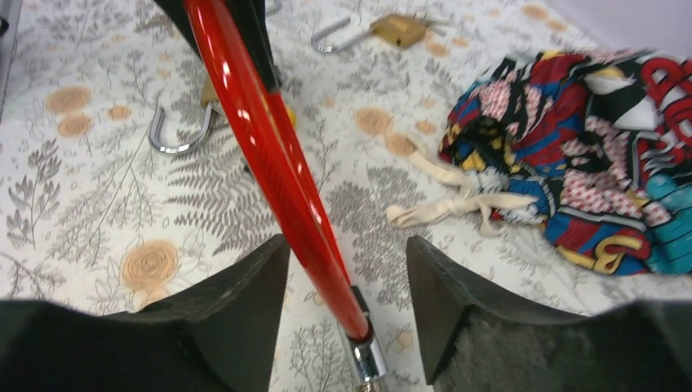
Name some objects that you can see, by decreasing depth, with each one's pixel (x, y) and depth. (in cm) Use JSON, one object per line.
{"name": "brass padlock", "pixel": [401, 31], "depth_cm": 43.4}
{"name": "colorful patterned cloth bag", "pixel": [592, 150], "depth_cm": 29.1}

